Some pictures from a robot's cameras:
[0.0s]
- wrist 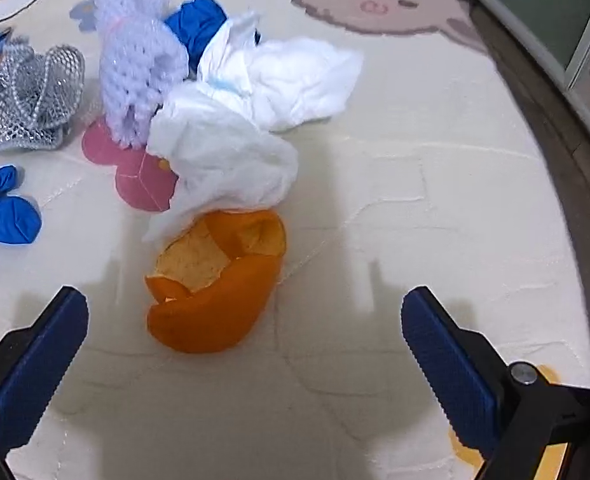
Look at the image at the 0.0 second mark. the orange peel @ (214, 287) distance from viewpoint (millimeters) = 132
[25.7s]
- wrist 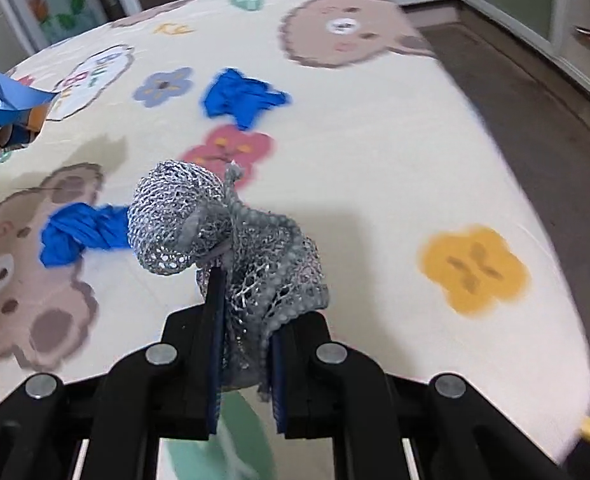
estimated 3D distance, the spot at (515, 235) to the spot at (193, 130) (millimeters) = 299
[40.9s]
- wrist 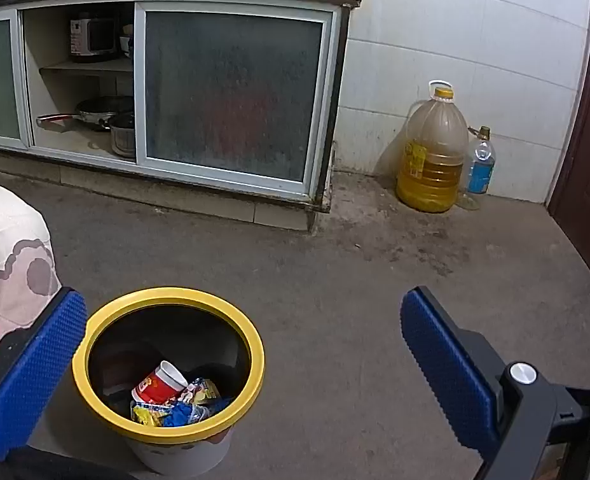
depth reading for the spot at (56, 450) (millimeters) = 568
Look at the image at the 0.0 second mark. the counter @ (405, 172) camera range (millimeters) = 192
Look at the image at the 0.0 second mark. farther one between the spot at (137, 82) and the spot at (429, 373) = spot at (137, 82)
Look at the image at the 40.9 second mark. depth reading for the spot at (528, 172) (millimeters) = 1635
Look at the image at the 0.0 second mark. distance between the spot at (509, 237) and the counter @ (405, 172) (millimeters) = 65
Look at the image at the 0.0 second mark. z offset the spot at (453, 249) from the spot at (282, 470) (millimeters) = 51
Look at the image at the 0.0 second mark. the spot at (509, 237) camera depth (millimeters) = 178
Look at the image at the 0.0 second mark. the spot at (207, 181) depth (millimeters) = 145
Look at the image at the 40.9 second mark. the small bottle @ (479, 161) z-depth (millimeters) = 1479
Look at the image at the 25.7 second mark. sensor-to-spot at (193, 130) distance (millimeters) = 362
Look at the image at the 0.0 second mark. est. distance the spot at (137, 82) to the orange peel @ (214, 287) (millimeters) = 97
